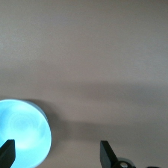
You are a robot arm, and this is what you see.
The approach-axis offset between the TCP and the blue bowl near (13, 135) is 9.3 cm.
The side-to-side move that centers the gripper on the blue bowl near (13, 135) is 8.7 cm to the left.
